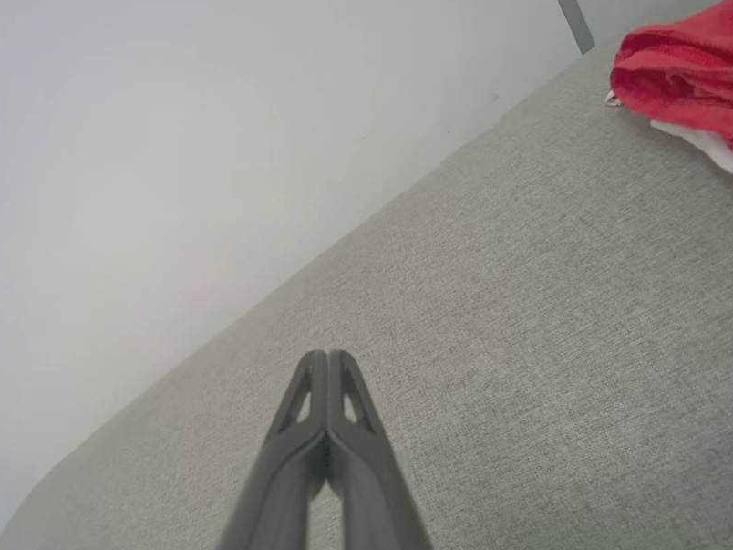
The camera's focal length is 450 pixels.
Input: I'm trying to figure out how much farther back pixel (41,153) is than pixel (661,538). Any idea, in centimetres? Leave out the unit.
Output: 31.9
Input: Depth order question: does pixel (37,37) come after pixel (69,358) going away from the camera? (yes/no)
Output: no
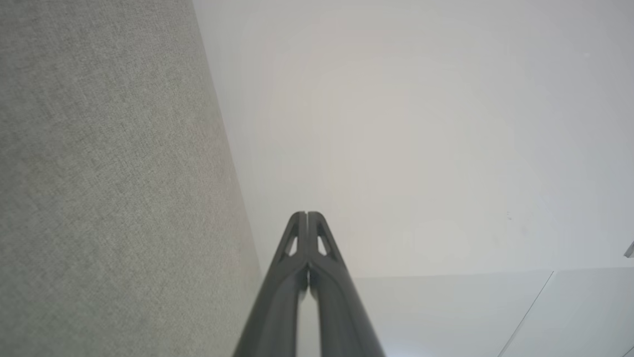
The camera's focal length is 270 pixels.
Input: I'm trying to figure out how much farther back pixel (513,21) is than pixel (65,309). Any idea, in centimetres? Leave out the unit.
Output: 28.1
Input: Depth order question: does pixel (517,28) come after pixel (176,62) going away from the camera? (yes/no)
Output: yes
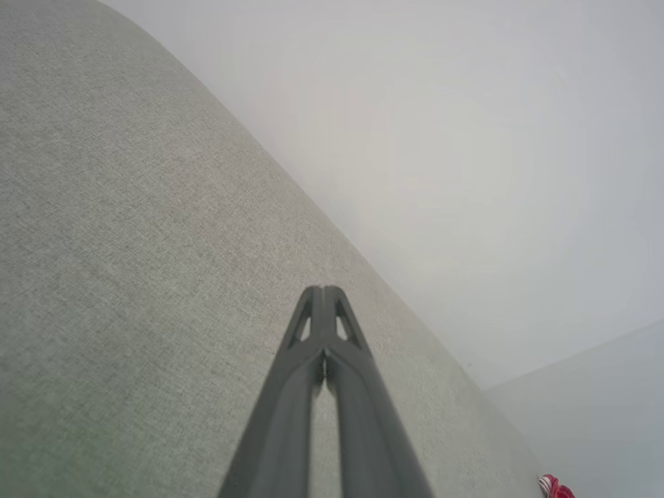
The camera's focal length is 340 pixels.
Input: I'm trying to figure out how much farther back pixel (453,48) is than pixel (40,210). Any idea, in centimetres? Leave out the unit.
Output: 30.5
Input: Depth order question: does pixel (82,225) come after pixel (250,117) going away from the camera? (yes/no)
Output: no
